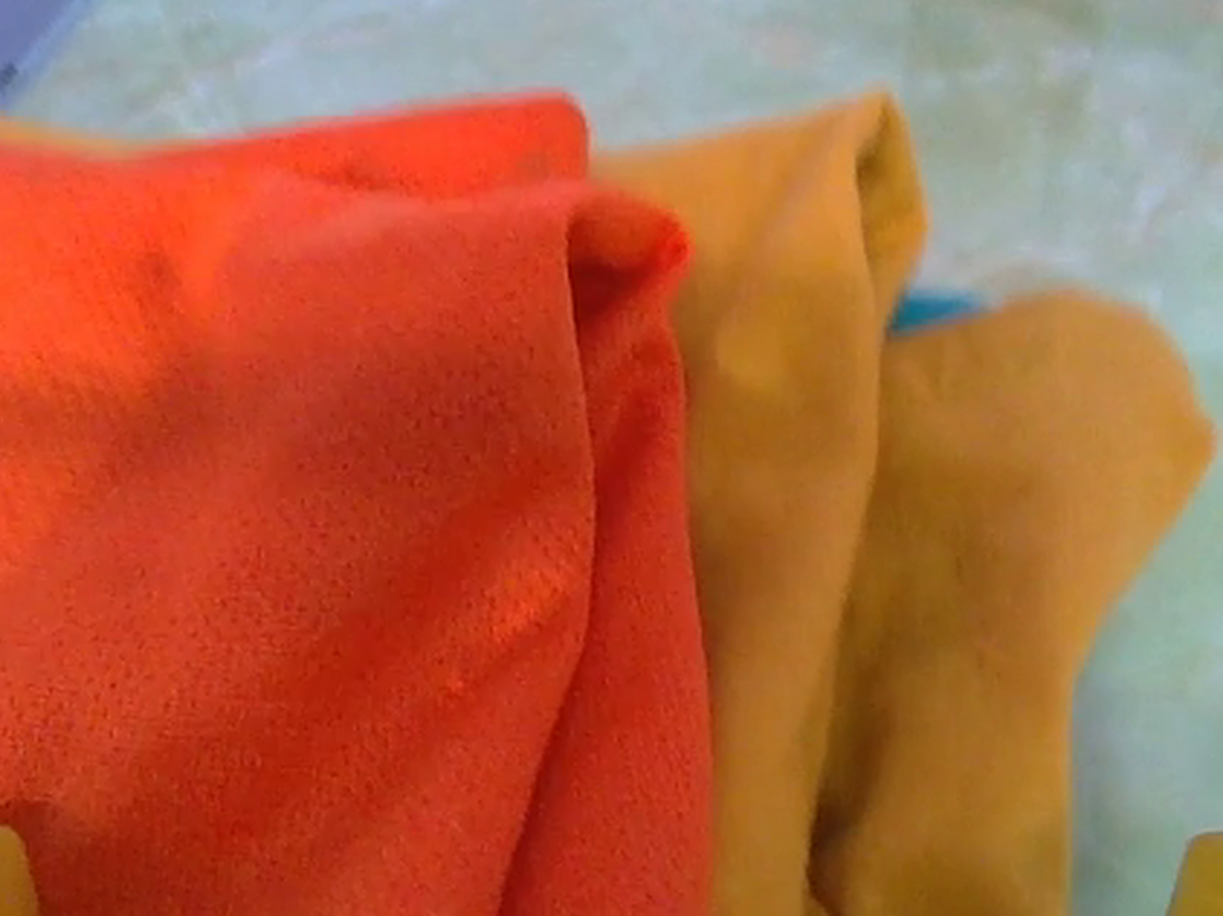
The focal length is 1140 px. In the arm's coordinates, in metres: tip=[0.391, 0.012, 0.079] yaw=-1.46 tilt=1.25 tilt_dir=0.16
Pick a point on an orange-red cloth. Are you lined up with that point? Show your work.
Orange-red cloth: at (326, 708)
Going straight down, the gripper lands at: (598, 818)
Gap right in the picture: about -0.021 m
Gap up in the picture: about 0.007 m
Picture right, in the arm's axes = (cos(yaw), sin(yaw)) = (cos(-1.46), sin(-1.46)) = (0.111, -0.994)
Picture up, in the arm's axes = (-sin(yaw), cos(yaw)) = (0.994, 0.111)
Move = gap right * picture right + gap up * picture up = -0.021 * (0.111, -0.994) + 0.007 * (0.994, 0.111) = (0.005, 0.022) m
Target = tip + move = (0.391, 0.012) + (0.005, 0.022) = (0.396, 0.034) m
Length of the move = sqrt(0.005^2 + 0.022^2) = 0.023 m
Lined up (within 0.02 m)? 0.023 >= 0.02, so no
